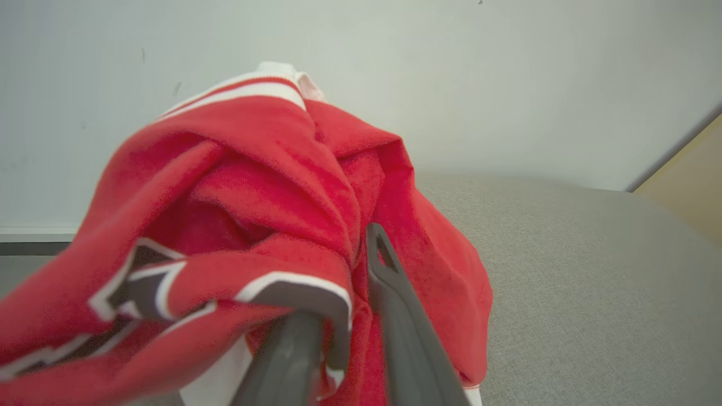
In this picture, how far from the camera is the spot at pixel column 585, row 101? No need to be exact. About 17 inches
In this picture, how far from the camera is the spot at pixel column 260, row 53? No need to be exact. About 13 inches
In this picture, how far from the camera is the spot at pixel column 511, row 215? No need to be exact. About 12 inches
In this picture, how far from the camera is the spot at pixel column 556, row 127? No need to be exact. About 18 inches
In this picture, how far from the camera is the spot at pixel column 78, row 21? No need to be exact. About 11 inches
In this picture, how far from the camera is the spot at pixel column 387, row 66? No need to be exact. About 14 inches
